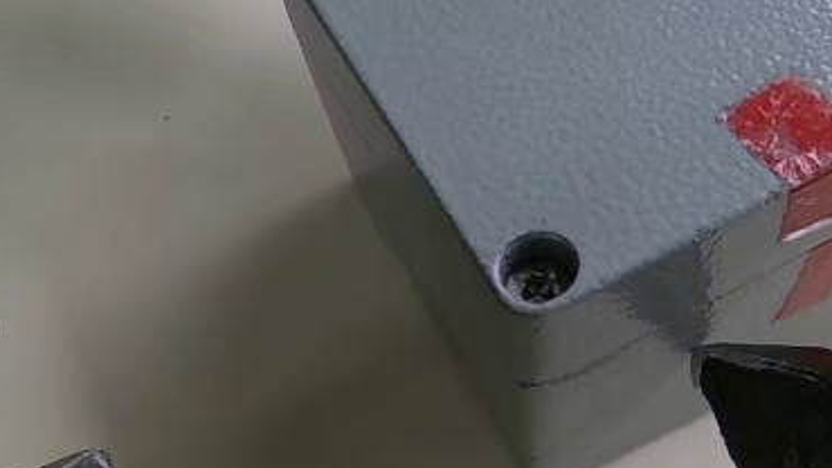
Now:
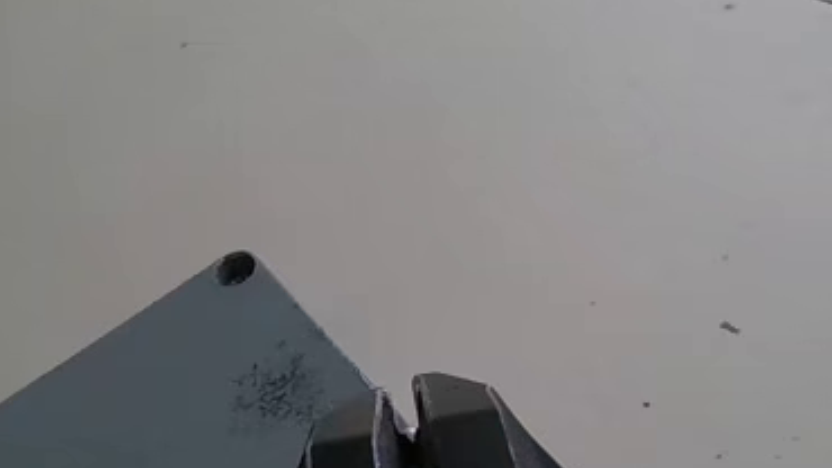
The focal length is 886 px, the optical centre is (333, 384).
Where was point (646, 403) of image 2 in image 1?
out of view
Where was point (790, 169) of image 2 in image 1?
out of view
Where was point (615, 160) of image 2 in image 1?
out of view
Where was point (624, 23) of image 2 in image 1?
out of view
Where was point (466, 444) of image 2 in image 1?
on the gripper
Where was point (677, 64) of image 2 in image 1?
out of view
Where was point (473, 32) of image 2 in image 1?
out of view
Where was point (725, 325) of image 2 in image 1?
out of view
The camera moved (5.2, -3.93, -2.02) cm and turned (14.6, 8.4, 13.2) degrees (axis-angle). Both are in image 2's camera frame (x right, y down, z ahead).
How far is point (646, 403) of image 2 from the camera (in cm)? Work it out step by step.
Same point in image 1: out of view, so can't triangulate
Estimated depth ≈ 18.2 cm
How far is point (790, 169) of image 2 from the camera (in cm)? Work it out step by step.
Same point in image 1: out of view, so can't triangulate
Estimated depth ≈ 21.6 cm
